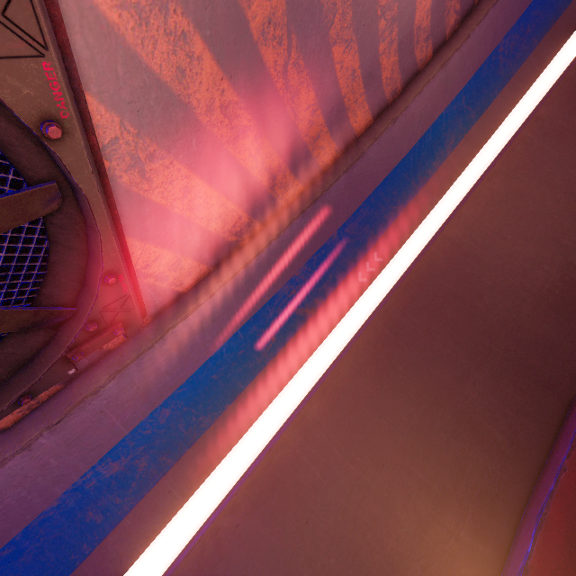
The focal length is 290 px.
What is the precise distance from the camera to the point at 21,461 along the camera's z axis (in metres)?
5.20

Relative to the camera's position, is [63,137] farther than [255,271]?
No

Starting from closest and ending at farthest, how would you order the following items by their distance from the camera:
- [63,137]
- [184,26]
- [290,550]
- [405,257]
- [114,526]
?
[63,137], [184,26], [114,526], [290,550], [405,257]

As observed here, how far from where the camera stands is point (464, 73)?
10867 mm

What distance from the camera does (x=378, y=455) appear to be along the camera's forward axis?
840cm

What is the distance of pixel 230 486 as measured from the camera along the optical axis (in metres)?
8.09

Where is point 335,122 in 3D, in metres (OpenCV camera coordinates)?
(1.35, -4.73, 8.25)

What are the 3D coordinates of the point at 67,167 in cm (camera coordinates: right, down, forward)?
(-218, -119, 286)

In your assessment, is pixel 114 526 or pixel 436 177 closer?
pixel 114 526

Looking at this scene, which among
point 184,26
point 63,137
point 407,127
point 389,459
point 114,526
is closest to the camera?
point 63,137

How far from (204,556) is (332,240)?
30.4 ft

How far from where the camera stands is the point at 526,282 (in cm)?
1049

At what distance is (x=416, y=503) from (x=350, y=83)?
38.0 ft

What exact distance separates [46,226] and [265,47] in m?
4.70

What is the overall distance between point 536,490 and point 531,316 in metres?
5.31

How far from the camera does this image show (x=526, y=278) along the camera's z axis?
10.5 metres

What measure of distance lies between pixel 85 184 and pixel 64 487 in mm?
6476

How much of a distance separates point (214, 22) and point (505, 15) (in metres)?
12.9

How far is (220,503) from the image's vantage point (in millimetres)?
7828

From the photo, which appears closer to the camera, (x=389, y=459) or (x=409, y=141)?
(x=389, y=459)

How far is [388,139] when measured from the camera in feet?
31.7

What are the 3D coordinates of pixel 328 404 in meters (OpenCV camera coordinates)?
(1.25, 3.63, 8.97)

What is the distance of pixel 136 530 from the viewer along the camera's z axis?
6711 millimetres
